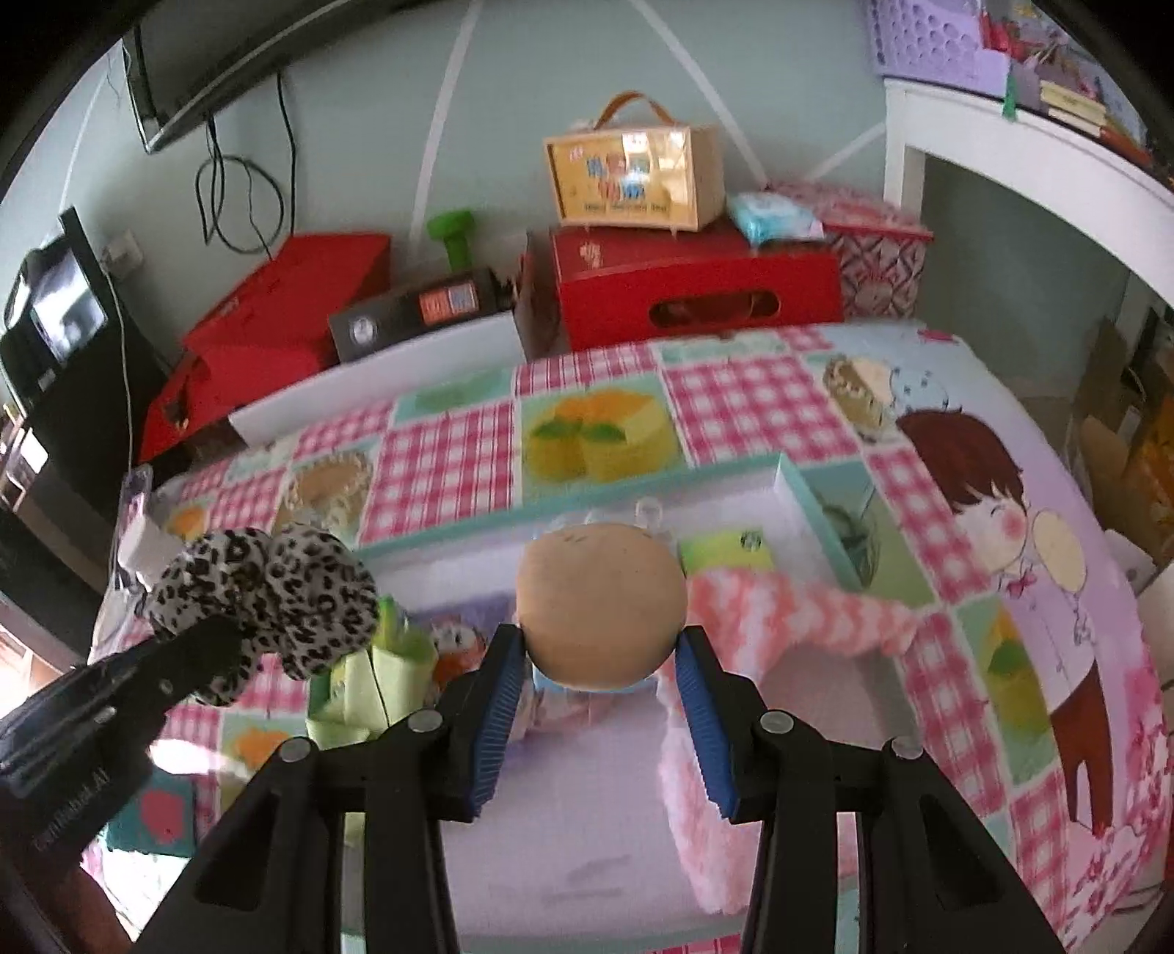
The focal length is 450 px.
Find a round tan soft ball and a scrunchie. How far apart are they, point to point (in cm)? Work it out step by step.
Round tan soft ball: at (601, 591), depth ≈ 11.6 cm
Scrunchie: at (299, 594), depth ≈ 12.0 cm
Difference across the image ≈ 9.6 cm
Depth difference = 12.0 - 11.6 = 0.4 cm
Distance = √(difference across the image² + depth difference²) = √(9.6² + 0.4²) = 9.6 cm
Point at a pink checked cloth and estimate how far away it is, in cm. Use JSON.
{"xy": [752, 614], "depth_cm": 14.8}
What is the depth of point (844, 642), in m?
0.144
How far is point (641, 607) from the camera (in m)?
0.113
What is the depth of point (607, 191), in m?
0.449
